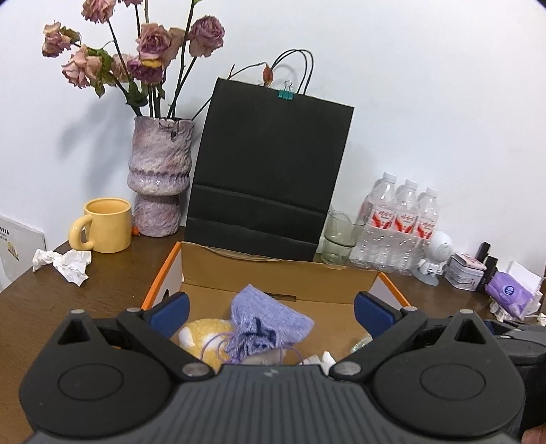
What's the depth of the yellow plush toy at [204, 332] in this frame?
[1] 13 centimeters
[2] 22 centimeters
Answer:
2
What's the depth of the black paper shopping bag at [270, 171] in this frame?
[1] 89 centimeters
[2] 45 centimeters
Answer:
2
What's the depth of the spot at [461, 334] in this frame?
[1] 5 centimeters
[2] 7 centimeters
[3] 4 centimeters
Answer:
2
What's the depth of the yellow mug at [107, 225] in this frame?
[1] 38 centimeters
[2] 23 centimeters
Answer:
1
What's the depth of the spot at [305, 327] in this frame?
[1] 28 centimeters
[2] 14 centimeters
Answer:
1
What's the depth of the spot at [312, 244] in this frame?
[1] 26 centimeters
[2] 14 centimeters
[3] 49 centimeters
Answer:
3
